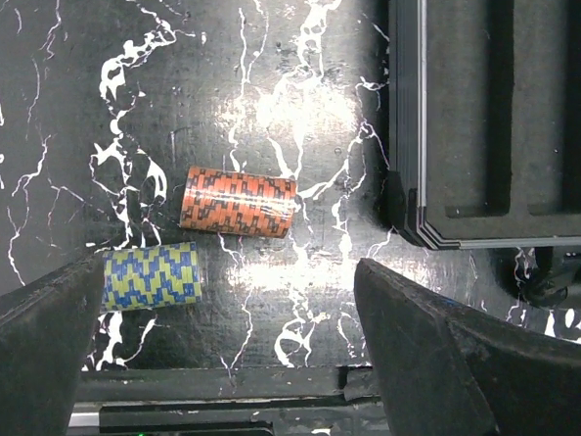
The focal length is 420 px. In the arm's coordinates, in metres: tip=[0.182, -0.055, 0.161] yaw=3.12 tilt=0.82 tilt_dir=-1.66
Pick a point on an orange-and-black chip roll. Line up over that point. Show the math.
Orange-and-black chip roll: at (238, 201)
Spot straight below the gripper: (217, 233)
Offset right in the image ≈ 0.012 m
Offset up in the image ≈ 0.021 m
Image right, in the arm's axes = (cos(yaw), sin(yaw)) = (cos(3.12), sin(3.12)) = (-1.000, 0.022)
Image up, in the arm's axes = (-sin(yaw), cos(yaw)) = (-0.022, -1.000)
Move = offset right × image right + offset up × image up = 0.012 × (-1.000, 0.022) + 0.021 × (-0.022, -1.000) = (-0.012, -0.021) m
Goal = tip + move = (0.182, -0.055) + (-0.012, -0.021) = (0.170, -0.076) m
Distance to move = √((-0.012)² + (-0.021)²) = 0.024 m
Lined up before moving (within 0.02 m)? 0.024 ≥ 0.02, so no
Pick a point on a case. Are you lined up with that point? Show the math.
Case: at (512, 124)
Spot straight below the gripper: (217, 233)
Offset right in the image ≈ 0.173 m
Offset up in the image ≈ 0.066 m
Image right, in the arm's axes = (cos(yaw), sin(yaw)) = (cos(3.12), sin(3.12)) = (-1.000, 0.022)
Image up, in the arm's axes = (-sin(yaw), cos(yaw)) = (-0.022, -1.000)
Move = offset right × image right + offset up × image up = 0.173 × (-1.000, 0.022) + 0.066 × (-0.022, -1.000) = (-0.174, -0.062) m
Goal = tip + move = (0.182, -0.055) + (-0.174, -0.062) = (0.008, -0.117) m
Distance to move = √((-0.174)² + (-0.062)²) = 0.185 m
Lined up (within 0.02 m)? 0.185 ≥ 0.02, so no
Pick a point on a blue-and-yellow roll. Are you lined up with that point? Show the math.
Blue-and-yellow roll: at (151, 278)
Spot straight below the gripper: (217, 233)
Offset right in the image ≈ -0.041 m
Offset up in the image ≈ -0.026 m
Image right, in the arm's axes = (cos(yaw), sin(yaw)) = (cos(3.12), sin(3.12)) = (-1.000, 0.022)
Image up, in the arm's axes = (-sin(yaw), cos(yaw)) = (-0.022, -1.000)
Move = offset right × image right + offset up × image up = -0.041 × (-1.000, 0.022) + (-0.026) × (-0.022, -1.000) = (0.042, 0.025) m
Goal = tip + move = (0.182, -0.055) + (0.042, 0.025) = (0.224, -0.030) m
Distance to move = √(0.042² + 0.025²) = 0.049 m
Lined up (within 0.02 m)? 0.049 ≥ 0.02, so no
